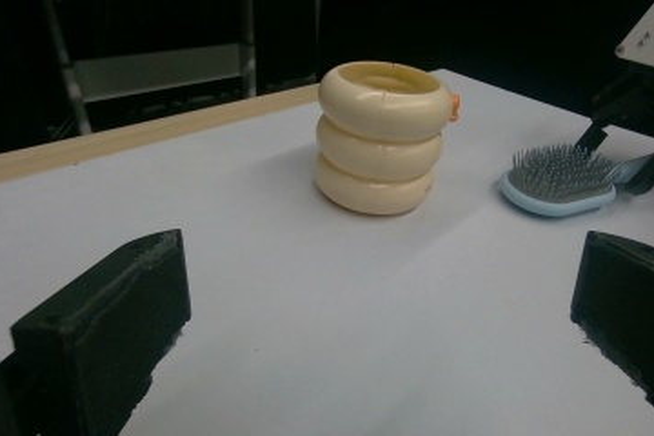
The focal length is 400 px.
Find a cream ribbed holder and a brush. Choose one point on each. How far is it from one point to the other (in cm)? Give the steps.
Cream ribbed holder: pixel (389, 106), depth ≈ 26.6 cm
Brush: pixel (560, 180), depth ≈ 35.3 cm
Gap across the image ≈ 16.9 cm
Depth gap = 35.3 - 26.6 = 8.7 cm
Distance = √(gap across the image² + depth gap²) = √(16.9² + 8.7²) = 19.0 cm
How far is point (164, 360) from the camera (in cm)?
19.7
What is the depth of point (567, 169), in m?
0.364
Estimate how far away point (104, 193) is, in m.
0.307
